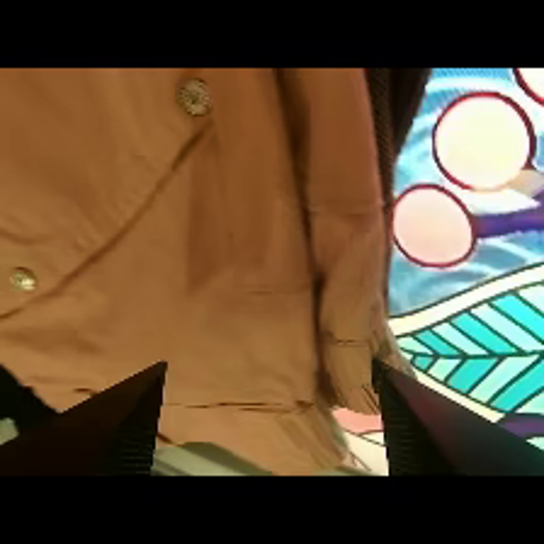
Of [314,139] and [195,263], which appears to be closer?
[314,139]

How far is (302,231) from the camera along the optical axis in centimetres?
15.5

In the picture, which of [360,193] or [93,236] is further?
[93,236]

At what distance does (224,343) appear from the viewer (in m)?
0.189

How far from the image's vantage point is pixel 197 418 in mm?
214

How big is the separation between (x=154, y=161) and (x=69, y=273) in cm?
5.7

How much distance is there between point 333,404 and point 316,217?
69 millimetres

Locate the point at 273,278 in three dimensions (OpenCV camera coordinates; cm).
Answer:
(0.5, -0.1, 16.4)

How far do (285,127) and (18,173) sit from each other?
0.299ft

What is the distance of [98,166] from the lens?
17.5 centimetres

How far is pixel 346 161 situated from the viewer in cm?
14.4

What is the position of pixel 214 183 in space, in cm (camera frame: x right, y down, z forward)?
(-1.1, -2.7, 16.0)

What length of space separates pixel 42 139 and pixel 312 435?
0.417 ft

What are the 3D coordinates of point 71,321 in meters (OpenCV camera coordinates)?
(-0.067, 0.015, 0.214)

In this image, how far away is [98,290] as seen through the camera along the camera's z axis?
0.665ft

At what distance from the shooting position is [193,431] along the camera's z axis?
22.1cm

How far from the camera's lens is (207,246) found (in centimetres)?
17.3

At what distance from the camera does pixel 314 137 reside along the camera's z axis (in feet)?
0.467

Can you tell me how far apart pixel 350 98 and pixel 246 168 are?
0.104 ft

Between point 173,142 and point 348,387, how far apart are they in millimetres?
91
